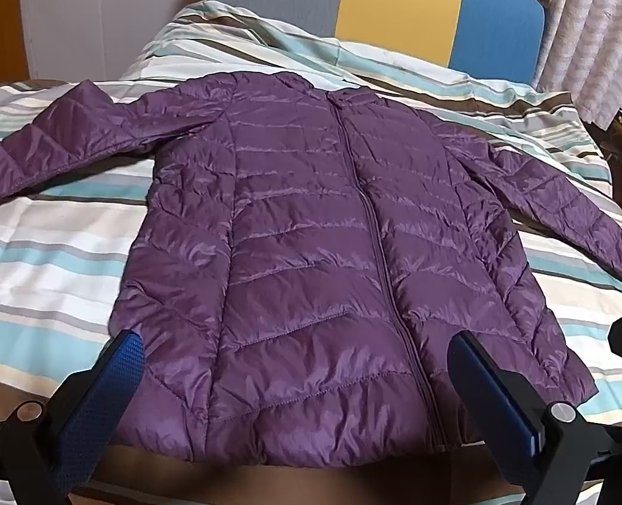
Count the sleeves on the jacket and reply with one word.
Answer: Two
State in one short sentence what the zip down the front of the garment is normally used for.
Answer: It is used to fasten and open the front of the garment.
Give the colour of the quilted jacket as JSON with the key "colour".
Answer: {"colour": "purple"}
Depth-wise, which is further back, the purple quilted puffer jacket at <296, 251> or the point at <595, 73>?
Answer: The point at <595, 73>
